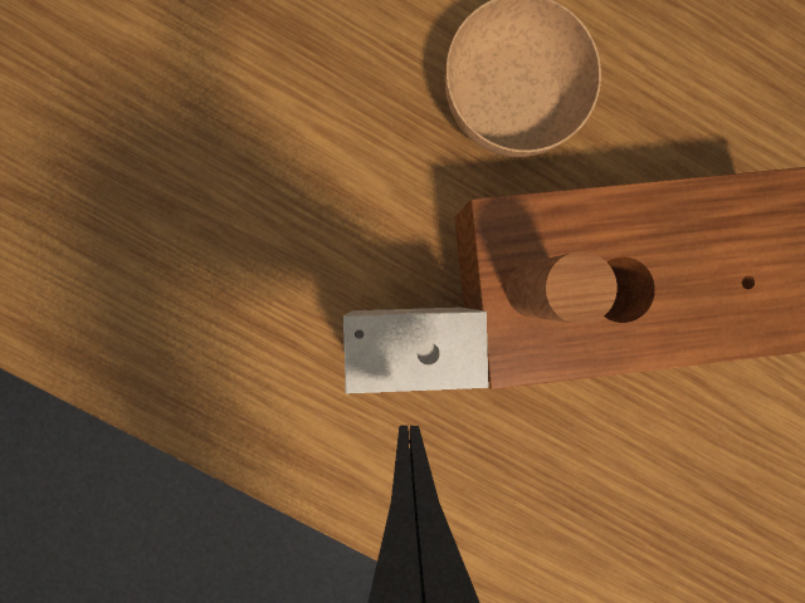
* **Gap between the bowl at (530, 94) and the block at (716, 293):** 27 mm
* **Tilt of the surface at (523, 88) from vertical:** 90 deg
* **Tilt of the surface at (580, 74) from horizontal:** 67 deg
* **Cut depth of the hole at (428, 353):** 6 mm
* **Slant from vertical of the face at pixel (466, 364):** 90 deg
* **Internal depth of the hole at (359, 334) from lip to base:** 5 mm
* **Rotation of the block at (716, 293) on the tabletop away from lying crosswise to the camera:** 6 deg
